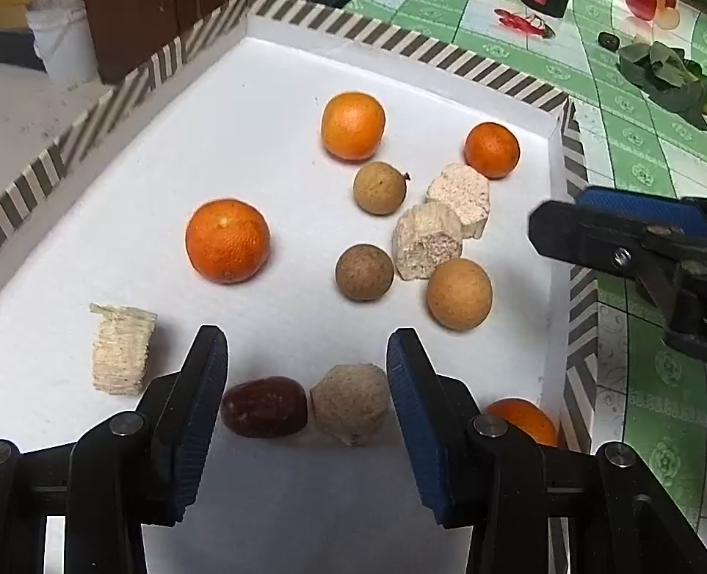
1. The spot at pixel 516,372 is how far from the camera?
About 17.3 centimeters
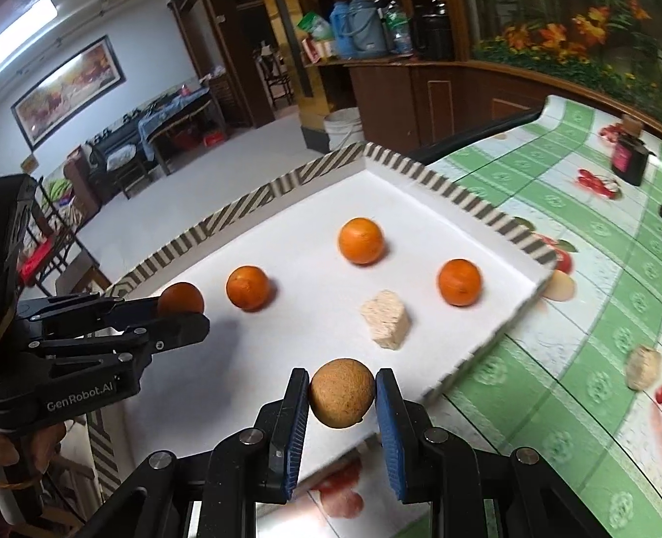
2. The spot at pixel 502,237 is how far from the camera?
About 20.0 centimeters
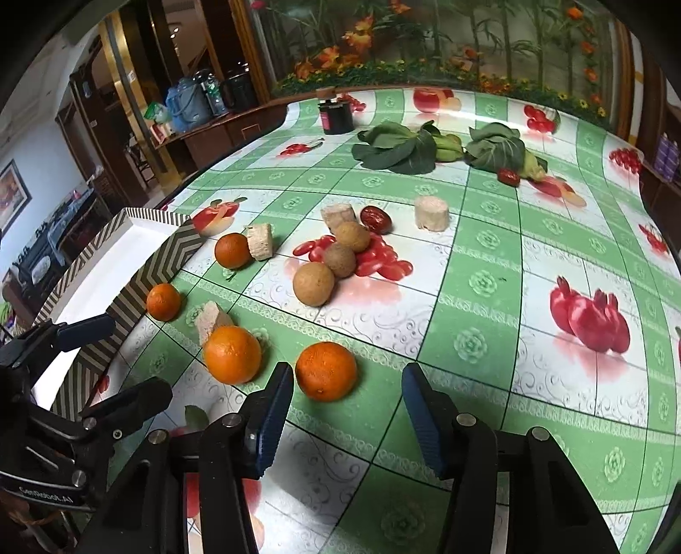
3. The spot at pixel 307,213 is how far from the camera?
About 24.3 centimeters
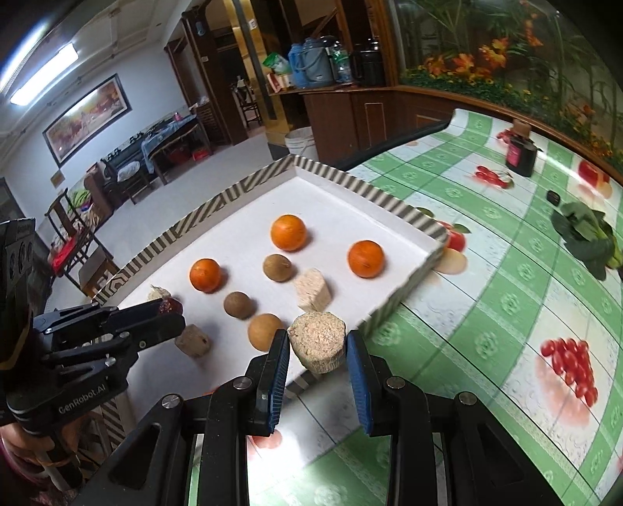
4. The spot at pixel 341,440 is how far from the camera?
About 12.7 centimeters
